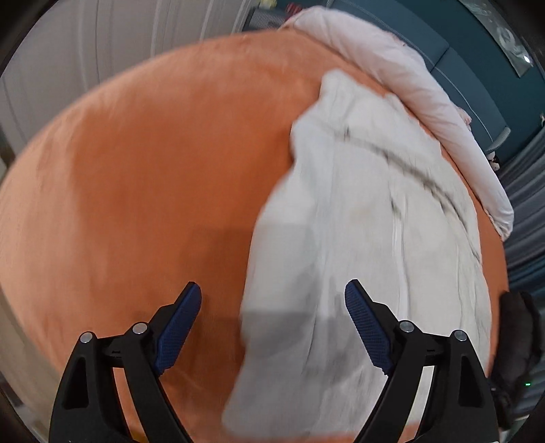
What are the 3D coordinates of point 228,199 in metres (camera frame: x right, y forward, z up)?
(-0.041, 0.184, 0.027)

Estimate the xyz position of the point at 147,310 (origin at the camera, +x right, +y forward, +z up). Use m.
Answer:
(-0.090, 0.122, -0.058)

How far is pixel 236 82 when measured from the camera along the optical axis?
0.871 ft

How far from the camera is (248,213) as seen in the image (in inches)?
7.30

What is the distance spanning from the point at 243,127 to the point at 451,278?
33.7cm

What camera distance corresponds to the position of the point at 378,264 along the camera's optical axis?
0.167 m

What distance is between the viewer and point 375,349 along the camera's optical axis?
72mm

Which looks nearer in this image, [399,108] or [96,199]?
[96,199]

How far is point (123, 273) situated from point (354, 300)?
0.516ft

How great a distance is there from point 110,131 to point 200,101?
12.0 centimetres

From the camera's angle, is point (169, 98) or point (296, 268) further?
point (169, 98)

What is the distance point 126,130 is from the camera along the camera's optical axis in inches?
6.61

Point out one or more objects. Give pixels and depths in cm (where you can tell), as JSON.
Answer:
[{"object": "rolled white duvet", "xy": [426, 92], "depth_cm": 54.2}, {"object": "teal wall", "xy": [477, 51]}, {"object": "orange bed cover", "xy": [136, 170], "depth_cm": 15.8}, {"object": "large pale grey garment", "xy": [358, 222], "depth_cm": 17.8}]

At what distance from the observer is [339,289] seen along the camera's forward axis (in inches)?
5.74

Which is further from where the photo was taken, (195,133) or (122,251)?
(195,133)

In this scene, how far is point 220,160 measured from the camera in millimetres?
197

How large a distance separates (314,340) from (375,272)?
3.10 inches

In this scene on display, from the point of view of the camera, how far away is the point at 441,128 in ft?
1.963
